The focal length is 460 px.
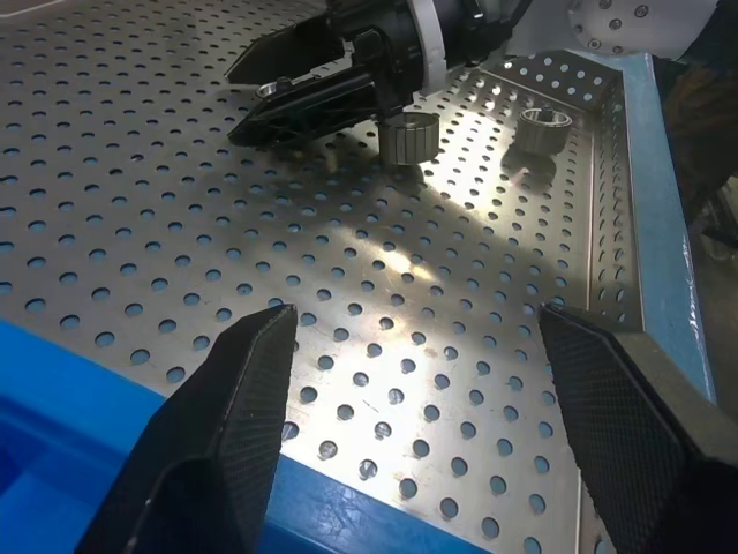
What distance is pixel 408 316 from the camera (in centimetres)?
19.8

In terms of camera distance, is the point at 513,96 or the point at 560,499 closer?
the point at 560,499

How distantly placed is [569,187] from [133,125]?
0.887ft

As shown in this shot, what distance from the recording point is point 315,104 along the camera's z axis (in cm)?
23.3

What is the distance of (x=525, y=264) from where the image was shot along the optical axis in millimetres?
237

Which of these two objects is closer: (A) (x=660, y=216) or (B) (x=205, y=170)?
(B) (x=205, y=170)

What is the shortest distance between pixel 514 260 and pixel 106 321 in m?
0.19

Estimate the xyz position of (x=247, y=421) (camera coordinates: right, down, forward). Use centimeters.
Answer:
(-1.9, 2.2, 7.1)

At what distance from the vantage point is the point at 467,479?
15.3 centimetres

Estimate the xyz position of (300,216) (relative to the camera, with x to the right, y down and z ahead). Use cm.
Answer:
(-3.5, -3.3, 22.7)

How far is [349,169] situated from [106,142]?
0.13 metres

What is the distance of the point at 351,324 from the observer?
0.19 meters

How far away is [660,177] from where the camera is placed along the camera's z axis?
1.036 feet

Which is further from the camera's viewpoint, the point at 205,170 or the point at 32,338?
the point at 205,170

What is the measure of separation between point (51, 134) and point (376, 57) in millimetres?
169

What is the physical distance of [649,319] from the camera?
218 millimetres

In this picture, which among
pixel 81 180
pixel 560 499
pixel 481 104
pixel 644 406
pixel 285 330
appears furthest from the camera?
pixel 481 104

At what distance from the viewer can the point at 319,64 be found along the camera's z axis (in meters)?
0.28

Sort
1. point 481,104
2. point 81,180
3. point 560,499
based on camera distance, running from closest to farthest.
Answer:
1. point 560,499
2. point 81,180
3. point 481,104

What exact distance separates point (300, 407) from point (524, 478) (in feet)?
0.27

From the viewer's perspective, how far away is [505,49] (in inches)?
9.57

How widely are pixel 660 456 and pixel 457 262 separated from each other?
6.59 inches

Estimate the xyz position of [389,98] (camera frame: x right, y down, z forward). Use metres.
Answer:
(0.010, -0.094, 0.233)
